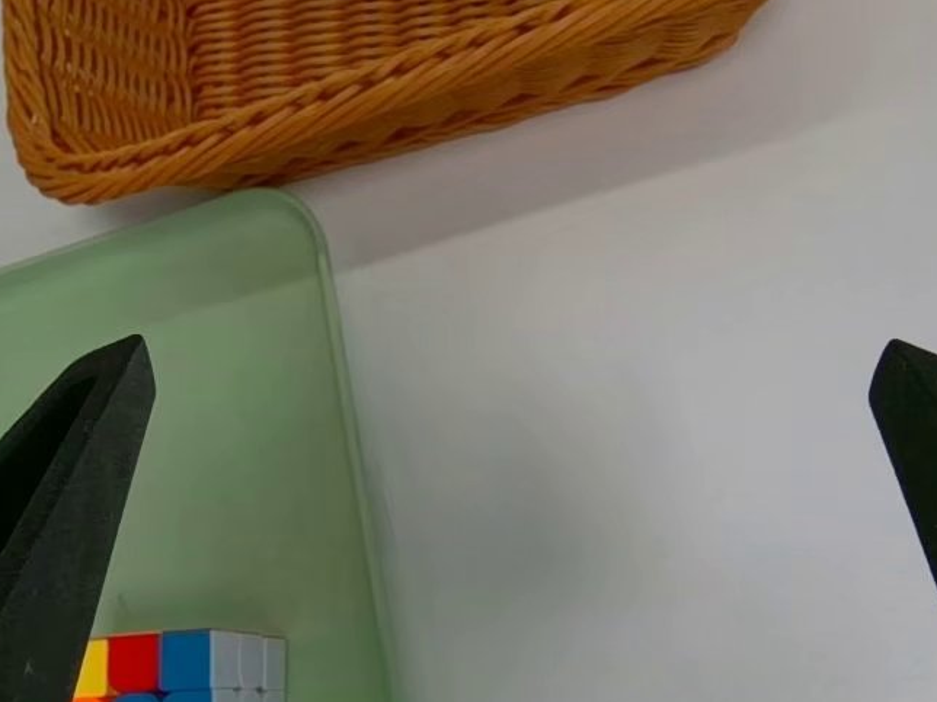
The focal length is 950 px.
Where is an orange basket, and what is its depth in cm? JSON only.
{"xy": [208, 70], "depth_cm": 41.0}
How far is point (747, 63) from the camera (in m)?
0.36
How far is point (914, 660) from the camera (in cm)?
29.1
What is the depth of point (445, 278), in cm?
36.8
